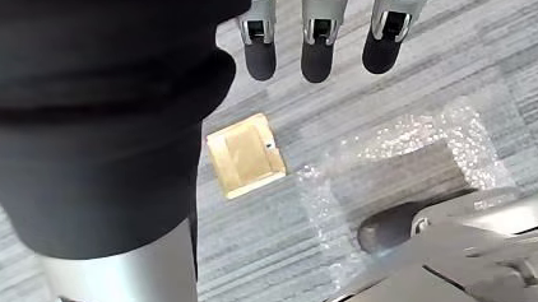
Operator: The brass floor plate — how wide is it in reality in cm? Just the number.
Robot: 11.2
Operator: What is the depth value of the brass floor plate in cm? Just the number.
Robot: 64.0
